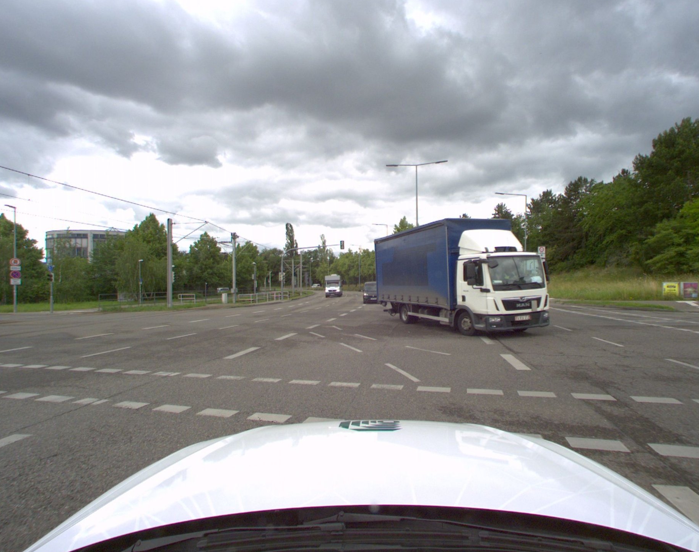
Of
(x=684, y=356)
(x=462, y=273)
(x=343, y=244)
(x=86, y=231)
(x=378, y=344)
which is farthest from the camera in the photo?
(x=86, y=231)

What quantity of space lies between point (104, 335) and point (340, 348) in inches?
393

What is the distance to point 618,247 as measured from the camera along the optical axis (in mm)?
47638

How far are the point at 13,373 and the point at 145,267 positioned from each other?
133 ft

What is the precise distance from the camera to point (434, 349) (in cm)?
888

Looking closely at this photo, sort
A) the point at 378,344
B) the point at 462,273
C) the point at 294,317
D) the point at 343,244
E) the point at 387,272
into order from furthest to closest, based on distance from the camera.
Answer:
the point at 343,244
the point at 294,317
the point at 387,272
the point at 462,273
the point at 378,344

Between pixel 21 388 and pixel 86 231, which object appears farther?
pixel 86 231

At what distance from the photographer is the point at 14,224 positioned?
170 ft

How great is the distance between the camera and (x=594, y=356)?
24.3ft

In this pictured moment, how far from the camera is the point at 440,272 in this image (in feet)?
39.5

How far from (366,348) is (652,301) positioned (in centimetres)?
2212

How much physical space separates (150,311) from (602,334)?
1173 inches

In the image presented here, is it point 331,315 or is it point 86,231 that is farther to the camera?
point 86,231

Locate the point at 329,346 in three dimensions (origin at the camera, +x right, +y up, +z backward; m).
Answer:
(-0.50, -1.83, -9.74)

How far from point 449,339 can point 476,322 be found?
92cm

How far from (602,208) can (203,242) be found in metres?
58.0

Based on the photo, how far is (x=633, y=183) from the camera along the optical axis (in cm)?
3916

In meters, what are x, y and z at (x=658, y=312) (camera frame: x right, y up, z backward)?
(14.53, -1.72, -16.77)

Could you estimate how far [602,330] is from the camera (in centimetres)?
1128

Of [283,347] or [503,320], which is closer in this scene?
[283,347]

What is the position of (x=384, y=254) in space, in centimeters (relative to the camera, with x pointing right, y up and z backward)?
(159, 95, -1642)

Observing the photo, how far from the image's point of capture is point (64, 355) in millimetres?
9603

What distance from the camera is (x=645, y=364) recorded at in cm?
654
